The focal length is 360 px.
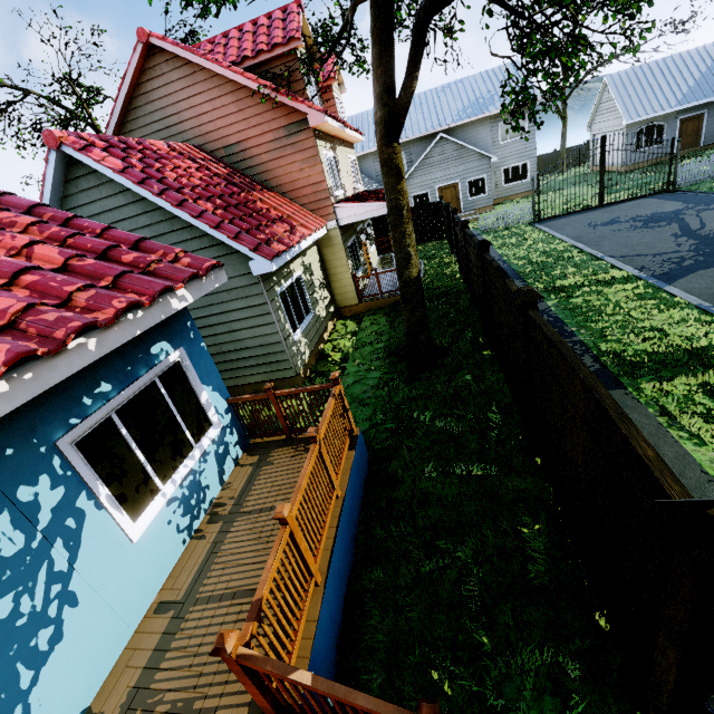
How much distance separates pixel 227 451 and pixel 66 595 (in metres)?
2.59

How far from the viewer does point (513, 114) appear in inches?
313

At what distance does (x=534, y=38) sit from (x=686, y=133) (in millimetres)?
29125

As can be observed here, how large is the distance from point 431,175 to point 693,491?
85.7 feet

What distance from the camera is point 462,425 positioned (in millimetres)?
6328

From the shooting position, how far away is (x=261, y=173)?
11688 millimetres

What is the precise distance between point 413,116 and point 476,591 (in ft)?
108

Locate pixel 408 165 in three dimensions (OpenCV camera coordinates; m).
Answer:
(4.13, -15.22, 28.41)

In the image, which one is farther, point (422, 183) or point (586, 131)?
point (586, 131)

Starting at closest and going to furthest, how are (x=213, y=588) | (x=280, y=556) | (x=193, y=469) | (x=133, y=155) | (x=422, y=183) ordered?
1. (x=280, y=556)
2. (x=213, y=588)
3. (x=193, y=469)
4. (x=133, y=155)
5. (x=422, y=183)

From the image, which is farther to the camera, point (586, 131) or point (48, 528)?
point (586, 131)

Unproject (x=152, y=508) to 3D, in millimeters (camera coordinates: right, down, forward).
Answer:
(-2372, 1752, 4137)

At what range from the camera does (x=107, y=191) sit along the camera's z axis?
7.65m

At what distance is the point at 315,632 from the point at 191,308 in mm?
7477

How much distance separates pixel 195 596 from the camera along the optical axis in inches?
153

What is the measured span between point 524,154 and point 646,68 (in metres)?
10.1

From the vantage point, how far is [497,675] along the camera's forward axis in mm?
3264

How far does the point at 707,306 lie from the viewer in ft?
27.1

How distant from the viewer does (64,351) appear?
286cm

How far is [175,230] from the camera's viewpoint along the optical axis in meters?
7.84

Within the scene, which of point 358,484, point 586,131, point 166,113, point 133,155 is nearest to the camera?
point 358,484

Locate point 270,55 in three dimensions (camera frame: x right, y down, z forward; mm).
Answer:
(-2526, -8816, 10430)

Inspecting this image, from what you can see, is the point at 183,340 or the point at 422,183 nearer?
the point at 183,340
